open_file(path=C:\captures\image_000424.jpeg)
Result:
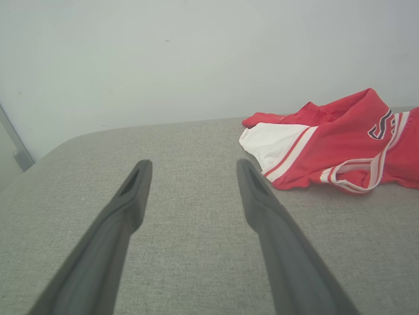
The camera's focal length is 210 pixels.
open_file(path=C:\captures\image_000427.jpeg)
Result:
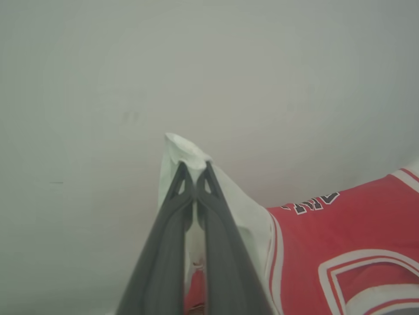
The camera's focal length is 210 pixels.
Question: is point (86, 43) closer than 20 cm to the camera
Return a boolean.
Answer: False

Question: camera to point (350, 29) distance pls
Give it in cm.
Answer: 34.3 cm

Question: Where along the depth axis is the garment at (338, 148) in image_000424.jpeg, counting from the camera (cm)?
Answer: 27.1 cm

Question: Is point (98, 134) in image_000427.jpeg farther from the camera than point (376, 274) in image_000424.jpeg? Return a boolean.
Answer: True

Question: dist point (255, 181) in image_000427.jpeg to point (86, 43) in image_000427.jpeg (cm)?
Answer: 35.6 cm

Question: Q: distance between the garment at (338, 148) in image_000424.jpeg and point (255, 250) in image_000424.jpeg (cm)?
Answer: 16.9 cm

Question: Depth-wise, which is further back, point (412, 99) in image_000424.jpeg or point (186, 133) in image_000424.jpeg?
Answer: Point (412, 99) in image_000424.jpeg

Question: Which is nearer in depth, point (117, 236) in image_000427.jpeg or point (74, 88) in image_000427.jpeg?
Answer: Point (74, 88) in image_000427.jpeg

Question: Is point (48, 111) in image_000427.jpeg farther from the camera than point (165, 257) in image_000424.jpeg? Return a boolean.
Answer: True

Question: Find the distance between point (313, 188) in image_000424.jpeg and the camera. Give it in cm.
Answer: 25.9 cm

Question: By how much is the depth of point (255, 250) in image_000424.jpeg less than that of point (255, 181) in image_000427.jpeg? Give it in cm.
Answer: 22.0 cm

